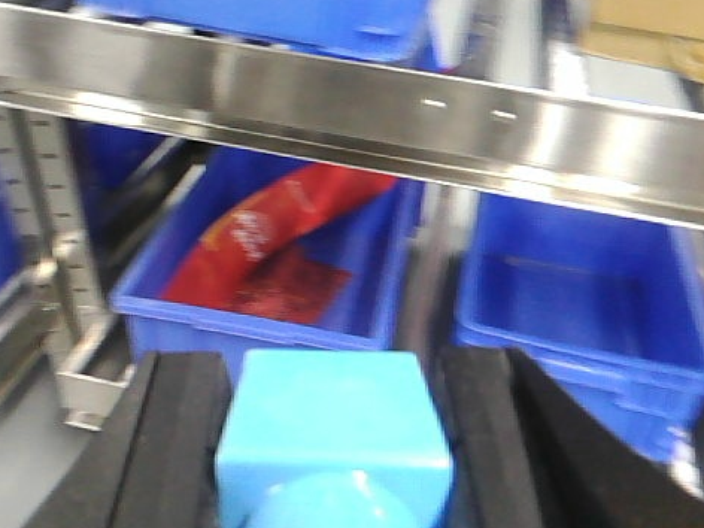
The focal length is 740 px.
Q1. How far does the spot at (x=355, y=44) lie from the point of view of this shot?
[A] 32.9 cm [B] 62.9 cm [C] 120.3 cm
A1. [B]

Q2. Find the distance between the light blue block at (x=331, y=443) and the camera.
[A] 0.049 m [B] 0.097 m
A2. [B]

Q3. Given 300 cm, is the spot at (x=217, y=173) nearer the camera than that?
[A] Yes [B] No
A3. [A]

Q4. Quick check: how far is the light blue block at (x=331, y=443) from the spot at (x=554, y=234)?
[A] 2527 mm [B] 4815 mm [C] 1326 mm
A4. [C]

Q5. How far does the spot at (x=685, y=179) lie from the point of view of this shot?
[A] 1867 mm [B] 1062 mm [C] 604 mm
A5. [C]

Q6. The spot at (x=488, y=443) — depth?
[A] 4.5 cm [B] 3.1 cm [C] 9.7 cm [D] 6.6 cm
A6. [C]

